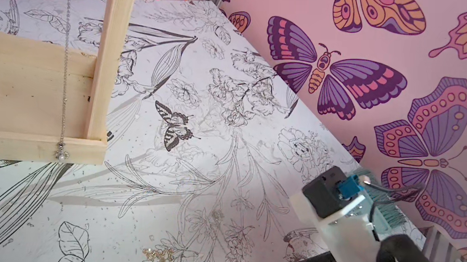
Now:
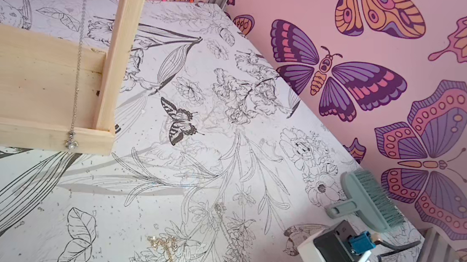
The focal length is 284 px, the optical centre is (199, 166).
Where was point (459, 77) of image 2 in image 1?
[460, 73]
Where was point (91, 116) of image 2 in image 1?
[82, 123]
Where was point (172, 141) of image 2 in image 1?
[168, 147]
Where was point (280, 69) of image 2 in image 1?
[277, 67]
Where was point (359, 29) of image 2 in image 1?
[358, 25]
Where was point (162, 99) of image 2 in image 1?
[157, 103]
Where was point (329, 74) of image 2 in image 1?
[327, 72]
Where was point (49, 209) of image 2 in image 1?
[39, 224]
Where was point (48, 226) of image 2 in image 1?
[38, 243]
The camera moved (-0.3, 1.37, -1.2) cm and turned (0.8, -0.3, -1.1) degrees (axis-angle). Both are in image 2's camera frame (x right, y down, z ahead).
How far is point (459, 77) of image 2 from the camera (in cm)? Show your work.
Same point in image 1: (460, 73)
Lens distortion: small, but non-square pixels can throw off triangulation
Depth ≈ 48.8 cm
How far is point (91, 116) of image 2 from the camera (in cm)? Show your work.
Same point in image 1: (82, 123)
Lens distortion: small
Corrected for the turn = (82, 123) rotated by (-0.8, 0.3, 1.1) degrees = (85, 125)
Parallax in y = 125 − 116 = 9 px, too small to triangulate
Depth ≈ 37.7 cm
